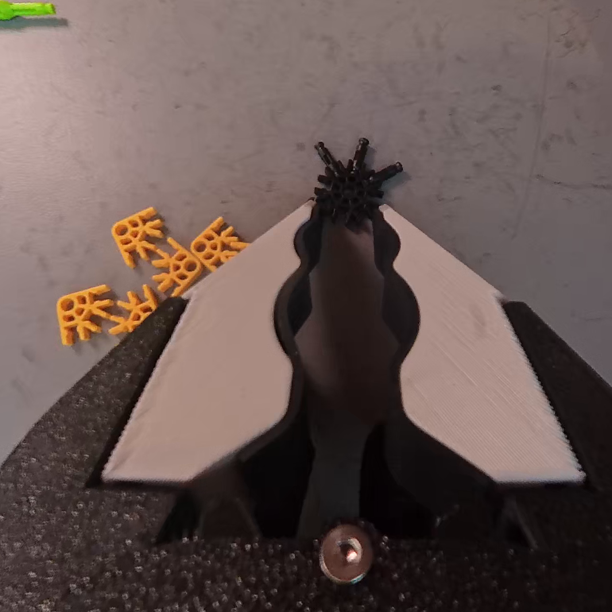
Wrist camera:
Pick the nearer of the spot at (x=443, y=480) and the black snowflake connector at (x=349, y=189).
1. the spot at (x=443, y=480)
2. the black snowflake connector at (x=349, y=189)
1.

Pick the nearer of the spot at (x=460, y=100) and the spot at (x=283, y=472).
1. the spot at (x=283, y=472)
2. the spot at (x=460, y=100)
1.

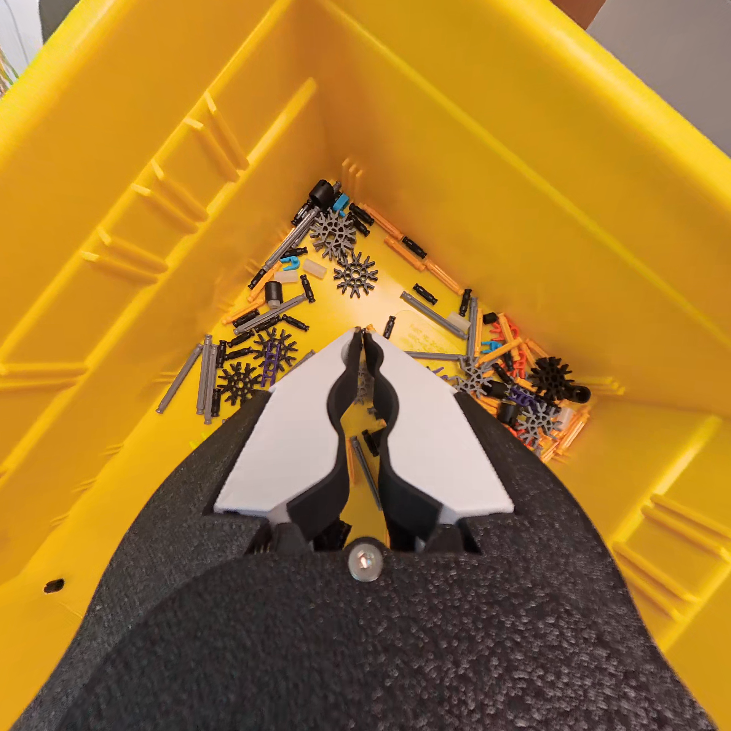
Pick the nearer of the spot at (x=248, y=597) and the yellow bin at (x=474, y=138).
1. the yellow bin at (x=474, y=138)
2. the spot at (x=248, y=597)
2.

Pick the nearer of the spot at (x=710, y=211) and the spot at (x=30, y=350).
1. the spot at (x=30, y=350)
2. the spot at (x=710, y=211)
2.

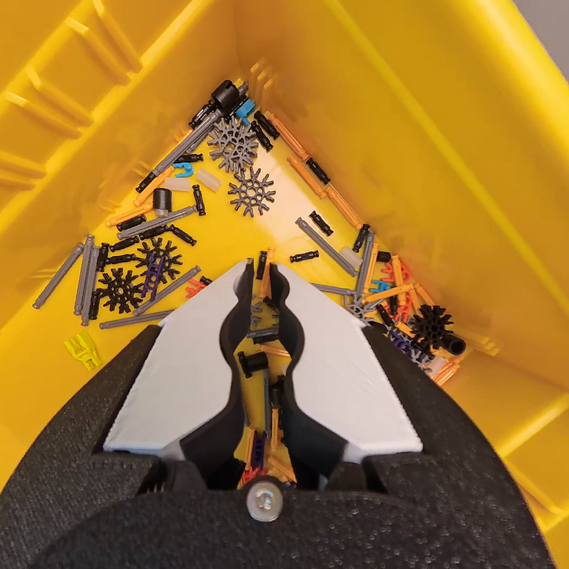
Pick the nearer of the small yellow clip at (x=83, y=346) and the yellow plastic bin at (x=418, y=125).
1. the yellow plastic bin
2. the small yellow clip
1.

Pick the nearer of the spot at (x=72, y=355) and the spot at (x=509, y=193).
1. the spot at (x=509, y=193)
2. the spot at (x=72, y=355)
1.

